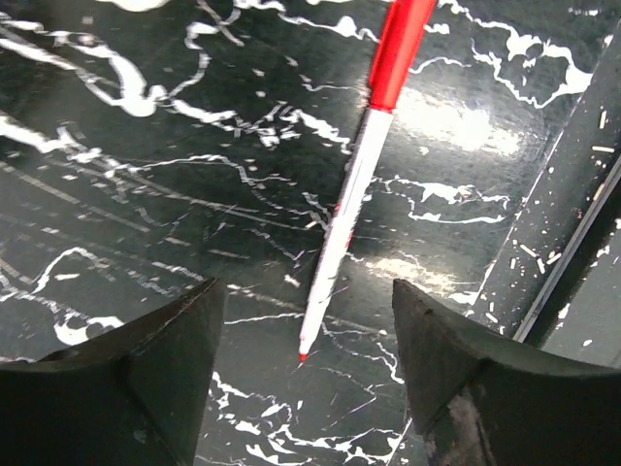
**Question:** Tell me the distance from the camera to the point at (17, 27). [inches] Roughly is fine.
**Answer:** 6 inches

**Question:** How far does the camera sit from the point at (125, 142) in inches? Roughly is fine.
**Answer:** 7 inches

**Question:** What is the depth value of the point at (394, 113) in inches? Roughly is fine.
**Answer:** 6 inches

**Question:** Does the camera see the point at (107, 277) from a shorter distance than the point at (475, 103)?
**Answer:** no

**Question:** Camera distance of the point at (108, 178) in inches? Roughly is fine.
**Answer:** 7 inches

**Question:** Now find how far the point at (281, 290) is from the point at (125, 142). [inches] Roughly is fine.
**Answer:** 4 inches

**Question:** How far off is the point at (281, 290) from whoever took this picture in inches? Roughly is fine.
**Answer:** 7 inches

